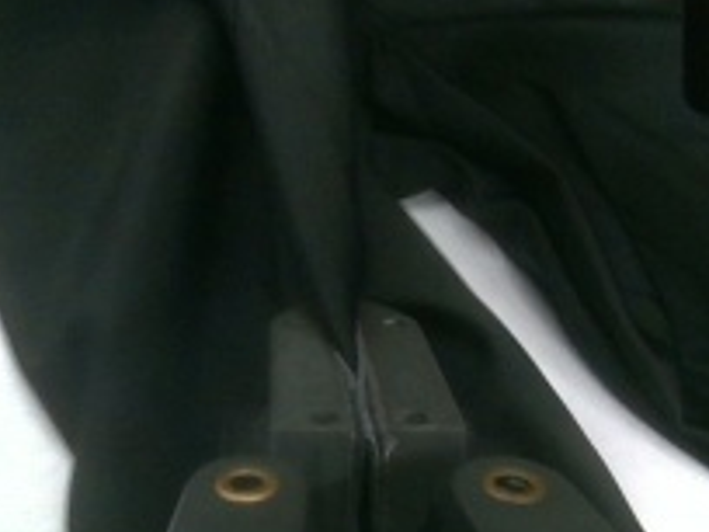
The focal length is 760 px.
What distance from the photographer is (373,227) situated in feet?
0.581

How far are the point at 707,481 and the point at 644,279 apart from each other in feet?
0.186

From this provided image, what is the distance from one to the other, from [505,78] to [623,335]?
0.092 m

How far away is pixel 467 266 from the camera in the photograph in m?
0.196

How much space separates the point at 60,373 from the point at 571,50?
0.676ft

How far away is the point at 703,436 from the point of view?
0.641 feet

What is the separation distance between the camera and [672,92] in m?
0.273

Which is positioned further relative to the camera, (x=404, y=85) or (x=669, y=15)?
(x=669, y=15)

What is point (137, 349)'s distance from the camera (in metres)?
0.130

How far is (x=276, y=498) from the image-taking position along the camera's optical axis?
69mm

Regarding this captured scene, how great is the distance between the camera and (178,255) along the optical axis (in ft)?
0.490

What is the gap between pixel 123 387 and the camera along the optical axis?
124 millimetres

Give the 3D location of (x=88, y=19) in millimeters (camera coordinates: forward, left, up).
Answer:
(180, 64, 60)

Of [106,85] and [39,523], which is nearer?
[39,523]

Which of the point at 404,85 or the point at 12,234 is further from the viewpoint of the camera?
the point at 404,85

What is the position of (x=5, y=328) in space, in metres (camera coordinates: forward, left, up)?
(0.132, 0.064, -0.011)

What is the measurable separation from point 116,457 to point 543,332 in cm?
11.7
